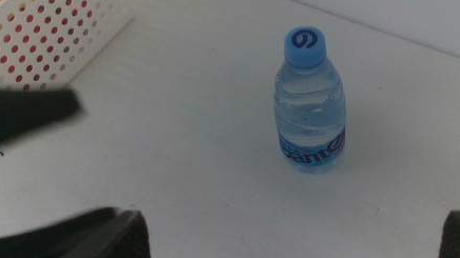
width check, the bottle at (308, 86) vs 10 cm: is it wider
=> No
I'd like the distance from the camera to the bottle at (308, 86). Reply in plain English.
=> The range from the camera to the bottle at (308, 86) is 36.6 cm.
